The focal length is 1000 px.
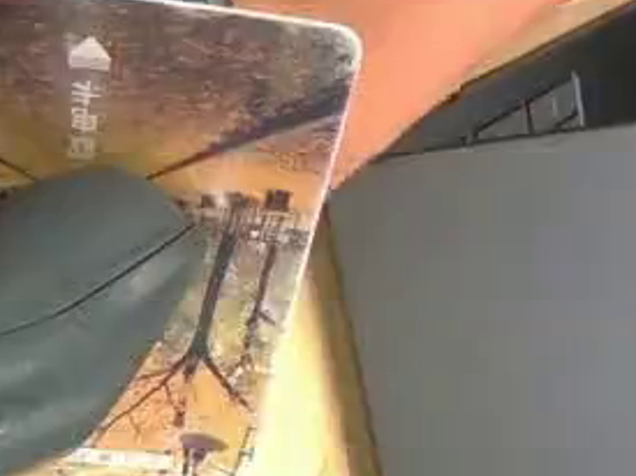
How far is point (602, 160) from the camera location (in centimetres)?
28.4

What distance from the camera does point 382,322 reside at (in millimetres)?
318

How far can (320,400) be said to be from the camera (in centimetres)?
32.1

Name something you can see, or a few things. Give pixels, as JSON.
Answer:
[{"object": "card", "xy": [253, 289]}]

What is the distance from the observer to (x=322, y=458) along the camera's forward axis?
1.061ft

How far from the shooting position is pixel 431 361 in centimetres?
31.6

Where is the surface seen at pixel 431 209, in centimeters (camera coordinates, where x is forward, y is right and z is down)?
(30.3, 3.1, -0.8)

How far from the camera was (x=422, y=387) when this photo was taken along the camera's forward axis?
320mm

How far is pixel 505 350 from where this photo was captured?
0.307m

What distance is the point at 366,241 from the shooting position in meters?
0.312

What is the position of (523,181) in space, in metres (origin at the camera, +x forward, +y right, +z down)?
(0.292, 0.055, -0.016)
